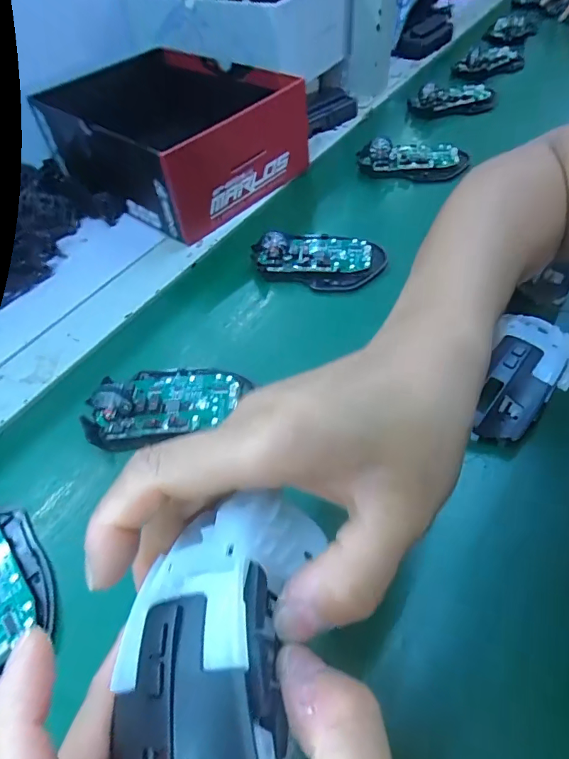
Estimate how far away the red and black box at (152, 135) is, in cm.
50.7
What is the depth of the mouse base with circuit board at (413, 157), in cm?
49.3
